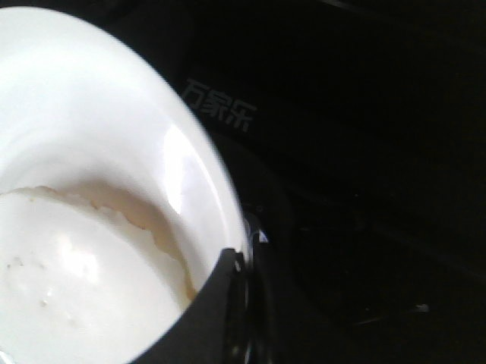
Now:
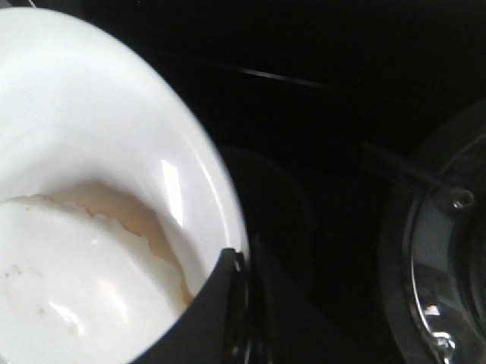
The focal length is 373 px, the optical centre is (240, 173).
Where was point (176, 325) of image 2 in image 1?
on the gripper
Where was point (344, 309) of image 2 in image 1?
[467, 108]
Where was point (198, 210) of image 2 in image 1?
moved
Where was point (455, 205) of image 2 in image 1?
out of view
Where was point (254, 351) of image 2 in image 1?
on the gripper
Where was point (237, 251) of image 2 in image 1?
on the gripper
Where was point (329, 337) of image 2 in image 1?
on the gripper
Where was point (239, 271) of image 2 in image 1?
on the gripper
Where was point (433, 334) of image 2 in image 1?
out of view
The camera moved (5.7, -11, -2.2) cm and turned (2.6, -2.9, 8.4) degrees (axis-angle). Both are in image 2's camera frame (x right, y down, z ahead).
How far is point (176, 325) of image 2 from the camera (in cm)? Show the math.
Same point in image 1: it moves with the camera, so can't triangulate
Depth by eye ~ 7.4 cm
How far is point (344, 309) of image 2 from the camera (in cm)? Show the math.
Same point in image 1: (467, 108)
Lens distortion: small
Without the rotation = (467, 108) rotated by (-2.6, 2.9, -8.4) degrees = (480, 89)
Parallax in y = 89 - 309 = -220 px
Pixels from centre = 89 - 173 = -84 px
Depth = (focal length * move down - pixels from centre * move ahead) / parallax = (373 * (-11) - (-84) * (-2.2)) / (-220) = (-4103 - 184.8) / (-220) = -4287.8 / (-220) = 19.5 cm
